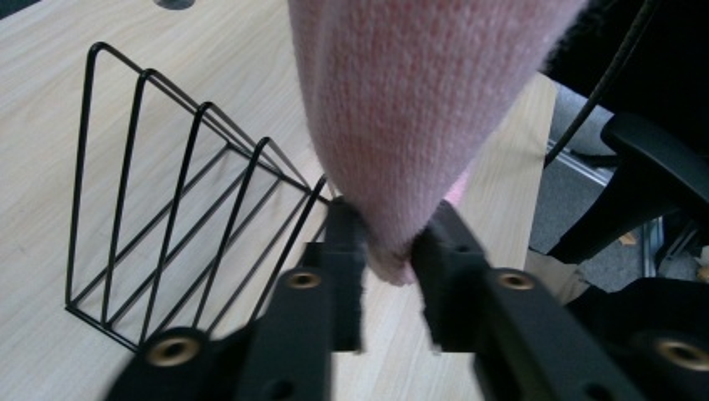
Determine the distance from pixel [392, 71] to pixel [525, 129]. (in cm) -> 49.3 centimeters
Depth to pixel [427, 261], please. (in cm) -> 8.7 centimeters
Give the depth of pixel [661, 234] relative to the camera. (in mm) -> 1226 millimeters
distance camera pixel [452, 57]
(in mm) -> 62 millimeters
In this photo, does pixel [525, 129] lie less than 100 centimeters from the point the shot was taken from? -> yes
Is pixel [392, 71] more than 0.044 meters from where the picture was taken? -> yes
